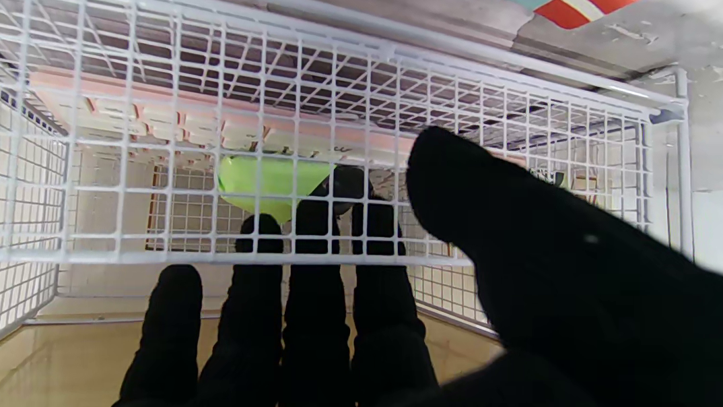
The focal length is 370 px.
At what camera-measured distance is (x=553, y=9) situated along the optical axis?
14.3 cm

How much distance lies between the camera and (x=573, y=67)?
190mm

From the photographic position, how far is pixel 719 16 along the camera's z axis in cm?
14.9

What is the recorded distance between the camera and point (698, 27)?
157 mm

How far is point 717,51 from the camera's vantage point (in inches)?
6.91

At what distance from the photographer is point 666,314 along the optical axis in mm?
53

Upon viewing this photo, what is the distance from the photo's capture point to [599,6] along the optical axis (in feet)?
0.464
